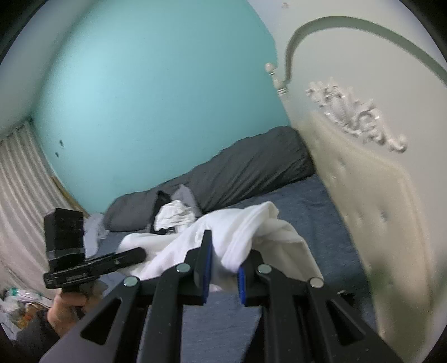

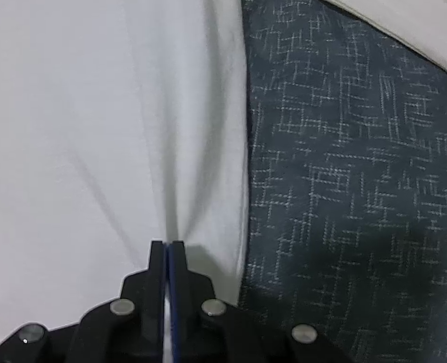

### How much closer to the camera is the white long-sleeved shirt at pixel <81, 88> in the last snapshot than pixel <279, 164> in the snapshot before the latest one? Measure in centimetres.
55.8 centimetres

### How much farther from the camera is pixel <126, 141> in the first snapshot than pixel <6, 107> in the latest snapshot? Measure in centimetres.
97.8 centimetres

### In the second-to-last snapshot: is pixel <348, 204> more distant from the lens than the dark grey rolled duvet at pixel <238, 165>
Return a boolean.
false

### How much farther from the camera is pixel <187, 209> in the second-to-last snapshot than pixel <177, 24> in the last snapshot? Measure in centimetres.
74.1 centimetres

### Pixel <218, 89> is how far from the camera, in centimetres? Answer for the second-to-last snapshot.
about 85.9 centimetres

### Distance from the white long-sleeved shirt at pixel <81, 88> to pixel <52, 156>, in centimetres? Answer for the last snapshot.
about 5.4 centimetres

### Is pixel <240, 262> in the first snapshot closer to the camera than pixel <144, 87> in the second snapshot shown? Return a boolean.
true

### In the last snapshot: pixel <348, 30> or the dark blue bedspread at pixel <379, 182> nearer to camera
the dark blue bedspread at pixel <379, 182>

